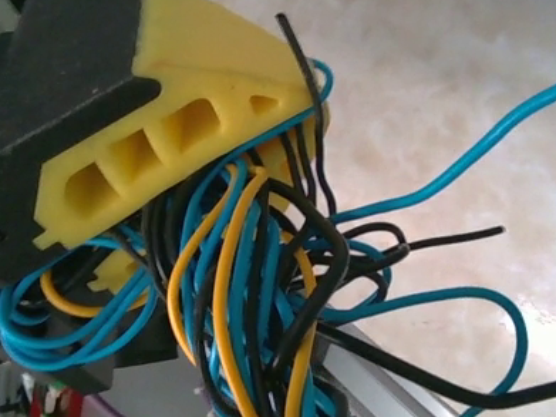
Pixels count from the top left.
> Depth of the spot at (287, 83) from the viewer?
about 11.0 centimeters
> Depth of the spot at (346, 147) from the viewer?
about 35.9 centimeters
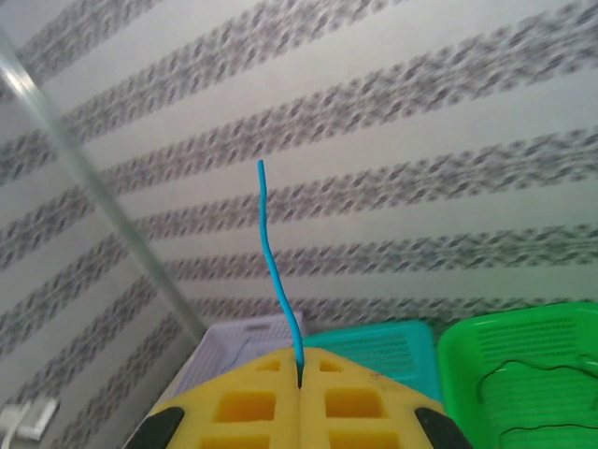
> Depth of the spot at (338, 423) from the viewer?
about 6.0 centimeters
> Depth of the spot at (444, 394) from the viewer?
about 50.8 centimeters
